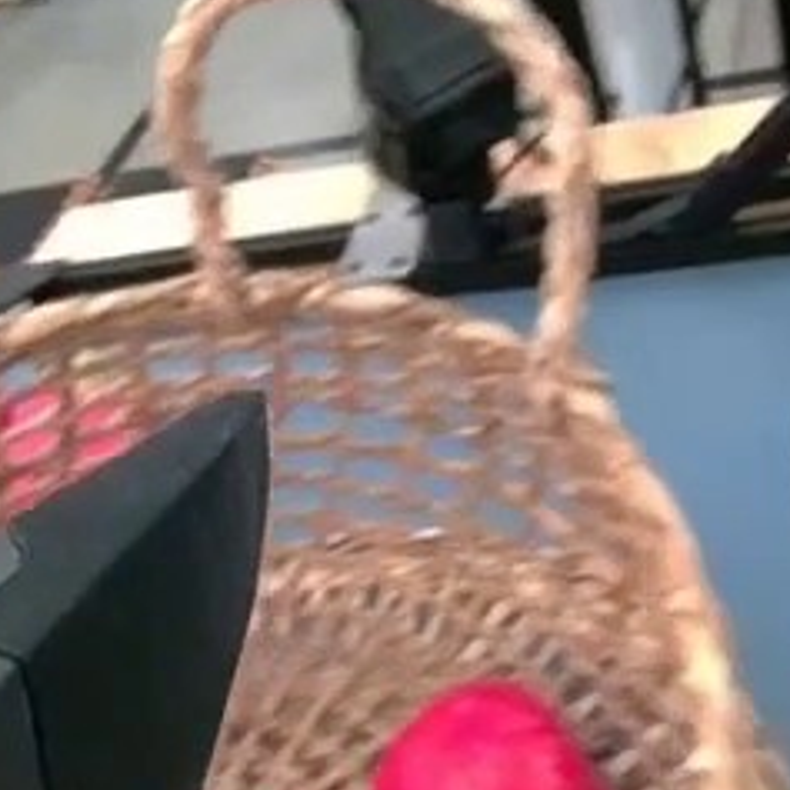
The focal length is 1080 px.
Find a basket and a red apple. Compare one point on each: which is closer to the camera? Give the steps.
Basket: pixel (481, 555), depth ≈ 43.4 cm
Red apple: pixel (488, 788), depth ≈ 33.2 cm
Comparison: 33.2 < 43.4
Closer to the camera: red apple
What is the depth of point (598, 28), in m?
1.342
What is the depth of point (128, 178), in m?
3.029
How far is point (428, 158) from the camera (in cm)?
62.4
